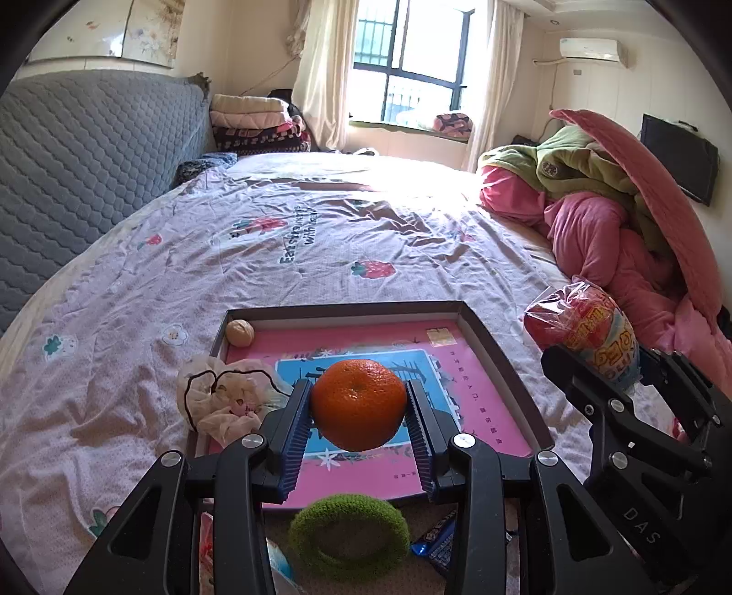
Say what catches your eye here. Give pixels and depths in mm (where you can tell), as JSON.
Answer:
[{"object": "crumpled white cloth", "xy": [220, 398], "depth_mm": 199}, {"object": "green knitted ring", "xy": [350, 536]}, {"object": "shallow box tray", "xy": [499, 353], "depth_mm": 287}, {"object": "orange tangerine", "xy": [358, 404], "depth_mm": 99}, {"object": "blue snack wrapper", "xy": [437, 545], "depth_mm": 140}, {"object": "walnut", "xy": [240, 333], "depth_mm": 290}]

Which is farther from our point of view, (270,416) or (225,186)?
(225,186)

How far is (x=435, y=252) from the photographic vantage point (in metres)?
0.54

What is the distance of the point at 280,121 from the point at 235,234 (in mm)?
1433

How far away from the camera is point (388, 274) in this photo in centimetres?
45.9

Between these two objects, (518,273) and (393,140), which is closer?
(518,273)

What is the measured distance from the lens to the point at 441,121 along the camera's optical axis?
2308mm

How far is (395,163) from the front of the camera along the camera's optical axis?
1320 mm

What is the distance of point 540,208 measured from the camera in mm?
734

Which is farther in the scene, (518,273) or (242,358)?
(518,273)

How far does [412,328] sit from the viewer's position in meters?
0.35

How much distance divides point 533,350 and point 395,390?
317 mm

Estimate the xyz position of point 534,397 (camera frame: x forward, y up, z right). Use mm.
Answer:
(272, -97, 199)

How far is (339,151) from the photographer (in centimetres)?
229.6

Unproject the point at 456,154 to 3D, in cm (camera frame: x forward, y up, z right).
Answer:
(256.5, 171.0, 102.0)

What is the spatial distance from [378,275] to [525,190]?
709mm

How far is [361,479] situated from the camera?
19.8 cm

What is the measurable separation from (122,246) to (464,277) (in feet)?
2.34
